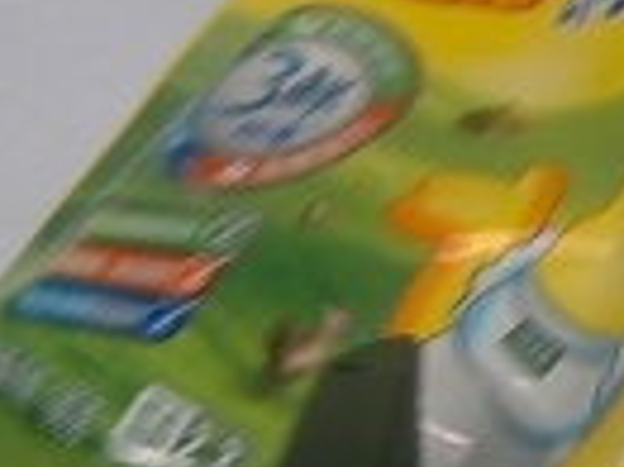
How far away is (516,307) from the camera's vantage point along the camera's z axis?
9.6 cm

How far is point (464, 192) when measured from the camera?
117 mm

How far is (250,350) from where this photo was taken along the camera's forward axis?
4.42 inches

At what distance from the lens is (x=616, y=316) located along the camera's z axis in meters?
0.089

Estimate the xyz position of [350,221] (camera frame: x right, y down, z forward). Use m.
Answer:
(0.005, -0.001, 0.123)

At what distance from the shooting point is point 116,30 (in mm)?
218

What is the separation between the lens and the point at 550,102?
0.402 ft

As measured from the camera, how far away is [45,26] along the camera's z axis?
9.00 inches

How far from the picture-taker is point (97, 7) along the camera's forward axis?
22.6cm

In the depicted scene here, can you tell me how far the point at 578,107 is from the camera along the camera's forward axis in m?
0.117
